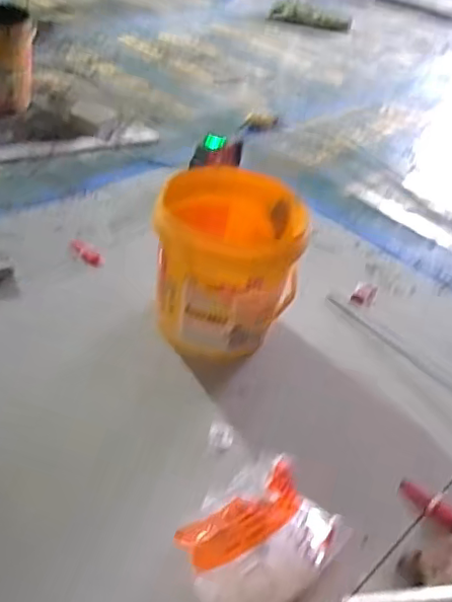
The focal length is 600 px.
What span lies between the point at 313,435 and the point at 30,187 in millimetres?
813

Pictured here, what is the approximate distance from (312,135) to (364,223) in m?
0.493

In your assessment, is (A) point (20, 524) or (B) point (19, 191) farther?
(B) point (19, 191)

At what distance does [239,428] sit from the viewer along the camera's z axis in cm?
92.4

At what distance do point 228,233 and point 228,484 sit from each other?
43.9 cm

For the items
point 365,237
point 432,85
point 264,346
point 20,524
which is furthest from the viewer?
point 432,85

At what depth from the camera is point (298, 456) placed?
3.077 feet

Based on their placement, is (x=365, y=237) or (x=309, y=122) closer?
(x=365, y=237)

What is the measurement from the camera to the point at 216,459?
0.854m

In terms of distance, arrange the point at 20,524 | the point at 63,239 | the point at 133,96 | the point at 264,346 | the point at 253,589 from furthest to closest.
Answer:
1. the point at 133,96
2. the point at 63,239
3. the point at 264,346
4. the point at 20,524
5. the point at 253,589

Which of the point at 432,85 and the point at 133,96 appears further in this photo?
the point at 432,85

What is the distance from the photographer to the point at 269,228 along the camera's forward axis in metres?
1.071

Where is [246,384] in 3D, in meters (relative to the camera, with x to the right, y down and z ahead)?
(0.032, 0.133, 0.968)

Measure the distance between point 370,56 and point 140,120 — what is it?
4.227 ft

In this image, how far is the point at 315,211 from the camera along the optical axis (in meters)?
1.437

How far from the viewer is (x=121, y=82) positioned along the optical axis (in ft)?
6.355

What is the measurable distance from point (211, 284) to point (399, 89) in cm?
168.4

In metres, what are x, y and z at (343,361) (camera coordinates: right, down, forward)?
(0.202, 0.104, 1.059)

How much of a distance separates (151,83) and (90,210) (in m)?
0.877

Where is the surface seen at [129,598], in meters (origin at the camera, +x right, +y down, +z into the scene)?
(-0.110, 0.335, 0.681)

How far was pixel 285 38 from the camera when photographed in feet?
8.476

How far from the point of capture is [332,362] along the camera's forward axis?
3.449 feet

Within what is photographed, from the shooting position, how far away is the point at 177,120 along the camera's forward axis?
181.5 cm
